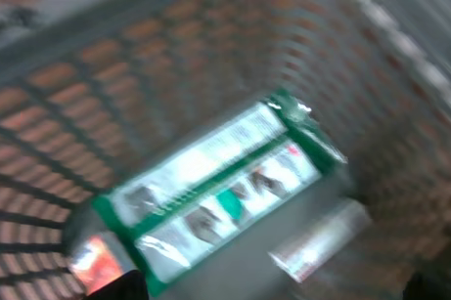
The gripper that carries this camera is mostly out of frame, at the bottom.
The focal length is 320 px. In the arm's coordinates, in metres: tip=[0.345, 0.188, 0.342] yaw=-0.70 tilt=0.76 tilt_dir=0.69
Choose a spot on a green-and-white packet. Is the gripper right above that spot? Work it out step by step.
Green-and-white packet: at (218, 186)
Where the gripper would land: (228, 273)
Error right in the image: about -0.018 m
Error up in the image: about 0.109 m
Image right, in the arm's axes = (cos(yaw), sin(yaw)) = (cos(-0.70), sin(-0.70)) = (0.765, -0.644)
Image up, in the arm's axes = (-sin(yaw), cos(yaw)) = (0.644, 0.765)
Move = error right * image right + error up * image up = -0.018 * (0.765, -0.644) + 0.109 * (0.644, 0.765) = (0.056, 0.095) m
Target = tip + move = (0.345, 0.188) + (0.056, 0.095) = (0.401, 0.283) m
Distance to move = sqrt(0.056^2 + 0.095^2) = 0.110 m
Lined up (within 0.02 m)? 0.110 >= 0.02, so no
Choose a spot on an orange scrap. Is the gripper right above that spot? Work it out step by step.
Orange scrap: at (90, 264)
Where the gripper would land: (228, 273)
Error right in the image: about -0.153 m
Error up in the image: about 0.008 m
Image right, in the arm's axes = (cos(yaw), sin(yaw)) = (cos(-0.70), sin(-0.70)) = (0.765, -0.644)
Image up, in the arm's axes = (-sin(yaw), cos(yaw)) = (0.644, 0.765)
Move = error right * image right + error up * image up = -0.153 * (0.765, -0.644) + 0.008 * (0.644, 0.765) = (-0.112, 0.105) m
Target = tip + move = (0.345, 0.188) + (-0.112, 0.105) = (0.233, 0.293) m
Distance to move = sqrt((-0.112)^2 + 0.105^2) = 0.154 m
Lined up (within 0.02 m)? 0.154 >= 0.02, so no
